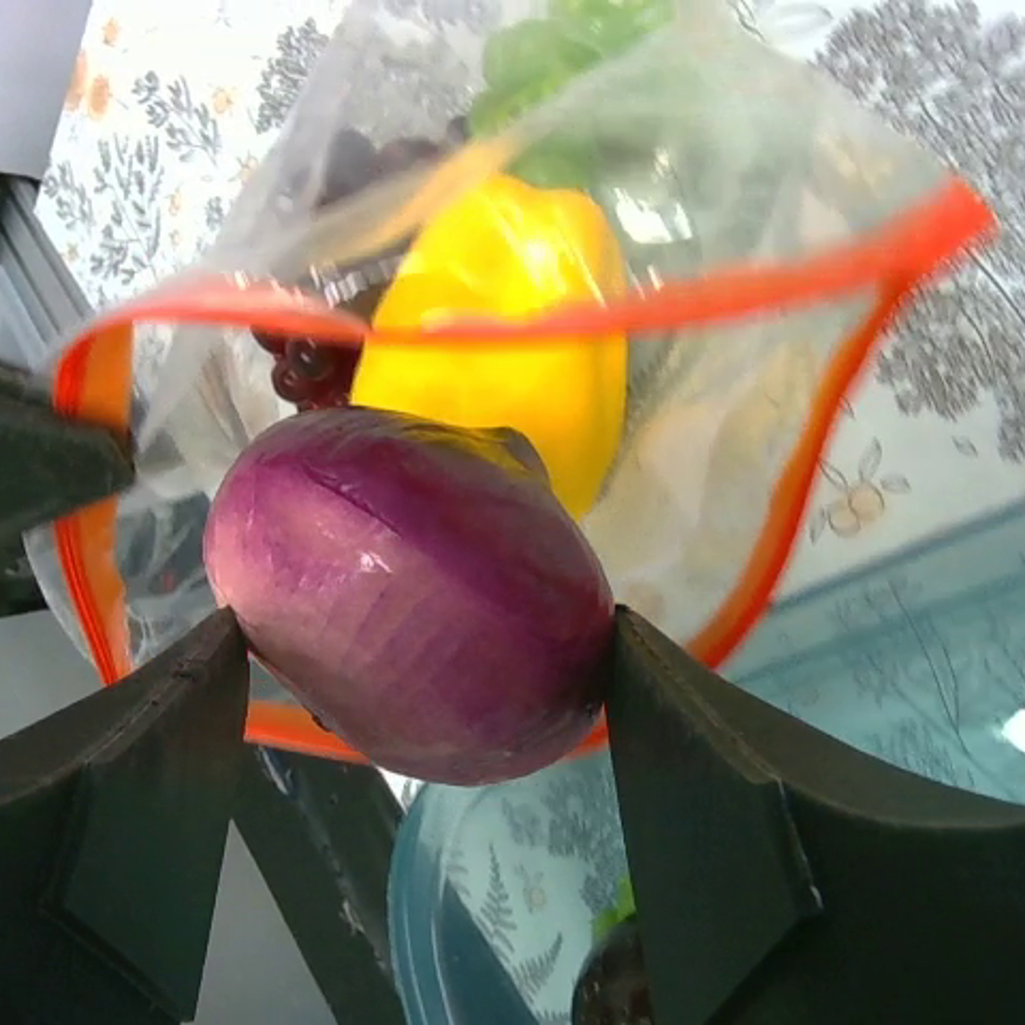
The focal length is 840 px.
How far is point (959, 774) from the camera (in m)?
0.22
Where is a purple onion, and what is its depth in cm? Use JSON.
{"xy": [398, 560], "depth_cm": 11.9}
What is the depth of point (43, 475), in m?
0.15
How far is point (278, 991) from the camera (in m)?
0.45
